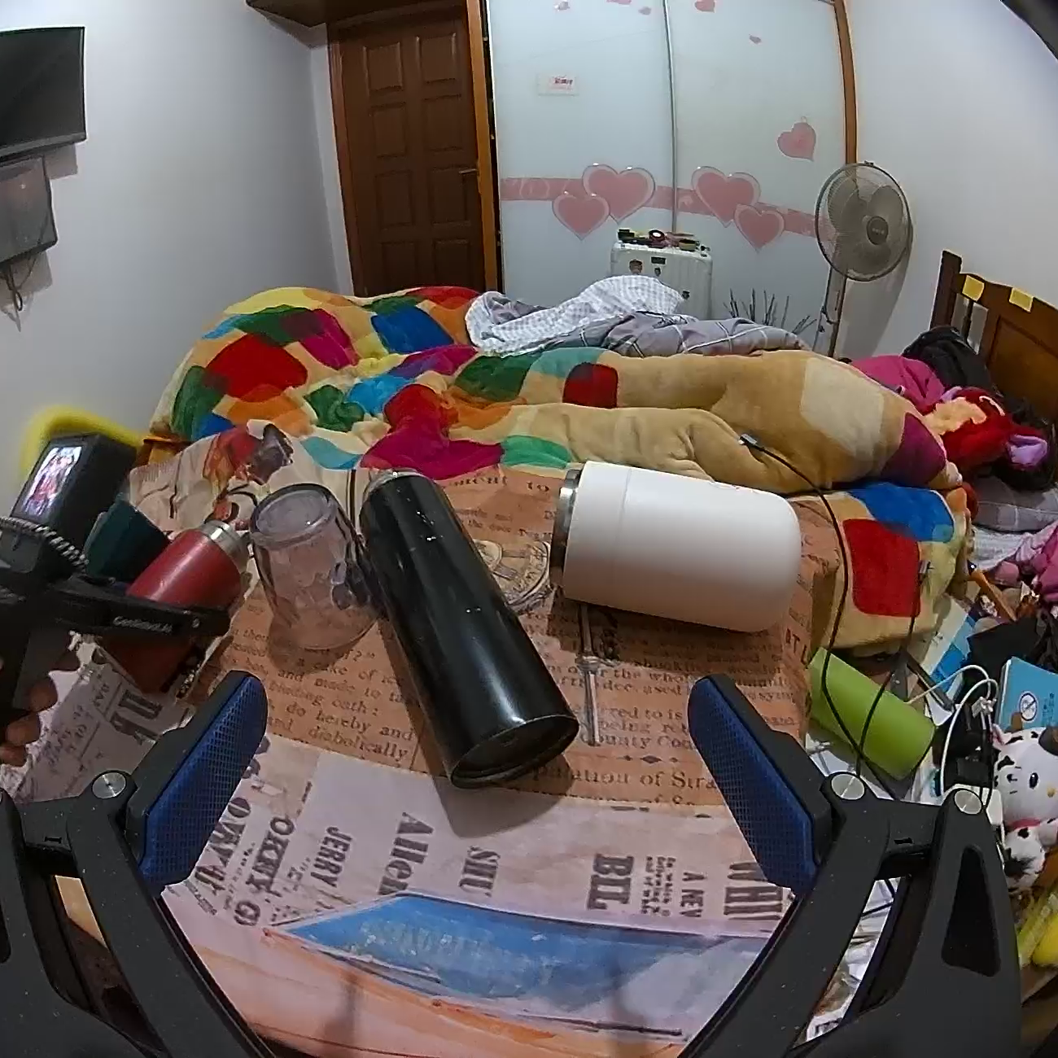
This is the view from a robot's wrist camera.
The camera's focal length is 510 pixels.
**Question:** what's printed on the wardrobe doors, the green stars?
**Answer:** they're pink hearts, not green stars

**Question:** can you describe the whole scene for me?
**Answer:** it's a cluttered bedroom seen from above a table covered in a newspaper-print cloth, with several drink containers lying or standing on it. behind the table is a bed with a colorful blanket, and further back there's a brown door, a sliding wardrobe and a standing fan. the right side is messy, with cables, papers and plush toys.

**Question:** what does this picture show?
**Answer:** a gripper reaching over a table with some bottles and a clear cup on it, in a bedroom with a bed behind.

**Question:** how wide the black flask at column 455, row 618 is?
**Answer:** 5.6 cm

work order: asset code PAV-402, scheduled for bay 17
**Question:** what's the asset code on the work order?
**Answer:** the asset code is PAV-402.

